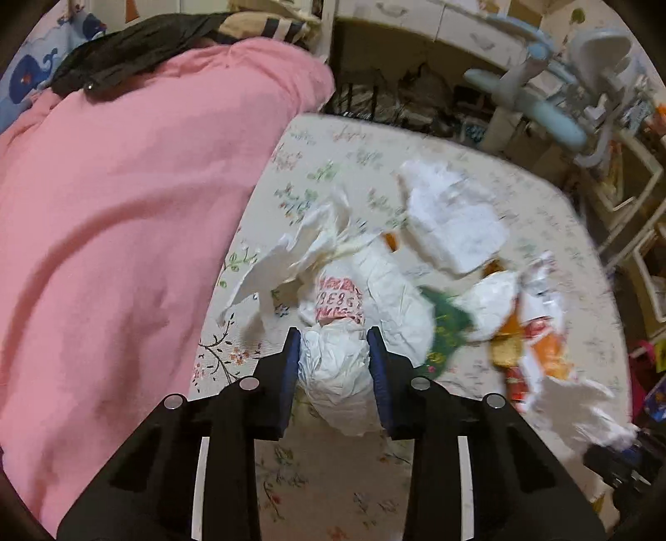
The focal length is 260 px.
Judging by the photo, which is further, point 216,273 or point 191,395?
point 216,273

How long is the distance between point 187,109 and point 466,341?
1.142ft

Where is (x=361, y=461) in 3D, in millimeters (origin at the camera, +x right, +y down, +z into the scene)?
(17, 107, 114)

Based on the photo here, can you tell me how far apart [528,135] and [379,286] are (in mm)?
1081

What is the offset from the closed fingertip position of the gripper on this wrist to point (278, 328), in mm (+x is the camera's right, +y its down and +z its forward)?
(-32, 1, 21)

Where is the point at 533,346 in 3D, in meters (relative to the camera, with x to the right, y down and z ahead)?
(0.160, 0.060, 0.149)

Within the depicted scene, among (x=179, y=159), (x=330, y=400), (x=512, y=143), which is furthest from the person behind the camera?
(x=512, y=143)

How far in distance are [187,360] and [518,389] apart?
230 millimetres

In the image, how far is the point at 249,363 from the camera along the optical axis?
0.449 feet

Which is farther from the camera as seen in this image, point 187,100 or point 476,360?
point 187,100

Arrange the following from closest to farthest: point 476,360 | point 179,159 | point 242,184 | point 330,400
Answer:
point 330,400 < point 476,360 < point 179,159 < point 242,184

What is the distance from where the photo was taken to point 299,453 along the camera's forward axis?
11.2 centimetres

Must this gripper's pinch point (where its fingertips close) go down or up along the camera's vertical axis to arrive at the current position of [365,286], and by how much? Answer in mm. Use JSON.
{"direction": "up", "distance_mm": 26}

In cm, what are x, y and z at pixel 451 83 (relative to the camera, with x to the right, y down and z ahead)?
(75.0, -117.4, 115.1)

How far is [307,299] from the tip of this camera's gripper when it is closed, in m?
0.028

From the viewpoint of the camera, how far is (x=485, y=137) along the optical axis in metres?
1.041

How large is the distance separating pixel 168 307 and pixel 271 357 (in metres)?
0.091

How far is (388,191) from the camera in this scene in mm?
237

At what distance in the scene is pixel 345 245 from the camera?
0.148m

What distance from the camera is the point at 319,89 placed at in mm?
408

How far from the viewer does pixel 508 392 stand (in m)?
0.142

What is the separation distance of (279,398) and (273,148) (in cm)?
26.6

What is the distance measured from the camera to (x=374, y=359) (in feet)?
0.319

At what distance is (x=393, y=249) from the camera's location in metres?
0.181

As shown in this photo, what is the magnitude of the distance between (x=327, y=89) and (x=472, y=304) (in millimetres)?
507

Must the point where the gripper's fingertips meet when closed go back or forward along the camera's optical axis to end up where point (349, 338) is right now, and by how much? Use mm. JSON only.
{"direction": "back", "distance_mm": 20}

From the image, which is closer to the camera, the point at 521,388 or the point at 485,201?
the point at 521,388
